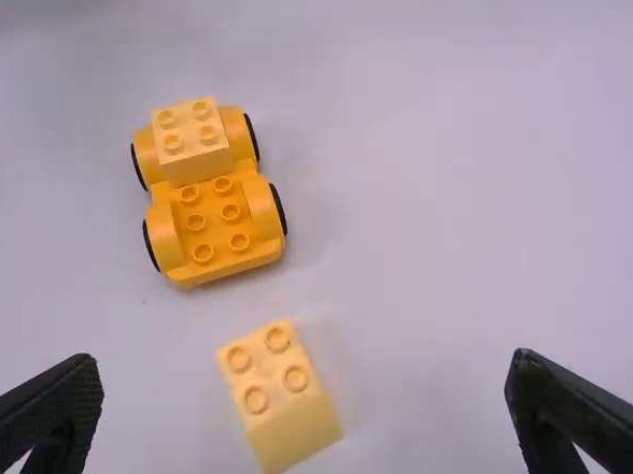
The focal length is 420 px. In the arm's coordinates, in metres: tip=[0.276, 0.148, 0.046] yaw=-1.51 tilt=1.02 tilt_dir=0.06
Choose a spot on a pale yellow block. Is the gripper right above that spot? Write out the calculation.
Pale yellow block: pixel (284, 406)
Spot straight below the gripper: (304, 416)
Gap right in the image ~ -0.007 m
Gap up in the image ~ 0.003 m
Image right, in the arm's axes = (cos(yaw), sin(yaw)) = (cos(-1.51), sin(-1.51)) = (0.061, -0.998)
Image up, in the arm's axes = (-sin(yaw), cos(yaw)) = (0.998, 0.061)
Move = gap right * image right + gap up * image up = -0.007 * (0.061, -0.998) + 0.003 * (0.998, 0.061) = (0.003, 0.007) m
Goal = tip + move = (0.276, 0.148) + (0.003, 0.007) = (0.279, 0.155) m
Distance to move = sqrt(0.003**2 + 0.007**2) = 0.008 m
Lined up (within 0.02 m)? 0.008 < 0.02, so yes
